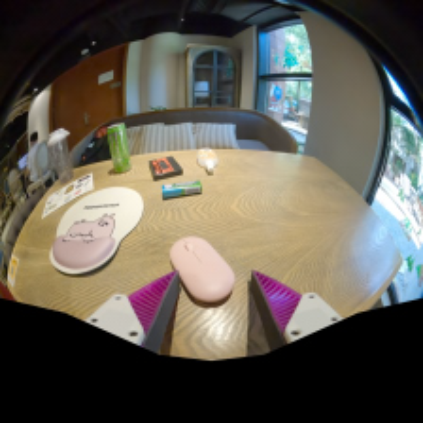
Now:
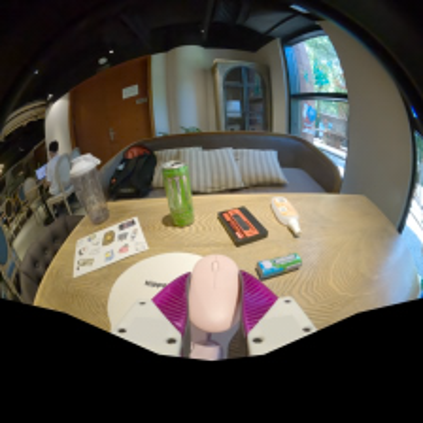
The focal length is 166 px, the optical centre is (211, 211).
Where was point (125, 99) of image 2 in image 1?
[100, 84]
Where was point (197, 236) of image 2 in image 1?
[128, 178]
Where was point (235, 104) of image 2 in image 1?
[203, 85]
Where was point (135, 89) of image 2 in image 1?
[110, 75]
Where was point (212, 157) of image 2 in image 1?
[171, 131]
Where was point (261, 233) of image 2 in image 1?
[176, 170]
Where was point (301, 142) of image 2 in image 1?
[260, 116]
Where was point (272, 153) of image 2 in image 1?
[230, 127]
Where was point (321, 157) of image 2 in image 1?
[279, 129]
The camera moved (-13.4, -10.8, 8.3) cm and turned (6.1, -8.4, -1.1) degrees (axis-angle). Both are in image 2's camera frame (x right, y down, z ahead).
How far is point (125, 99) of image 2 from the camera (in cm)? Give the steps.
Same point in image 1: (100, 84)
Lens distortion: too large to triangulate
Depth by eye: about 216.5 cm
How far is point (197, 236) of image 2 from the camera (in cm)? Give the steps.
Same point in image 1: (128, 178)
Lens distortion: too large to triangulate
Depth by eye: about 36.7 cm
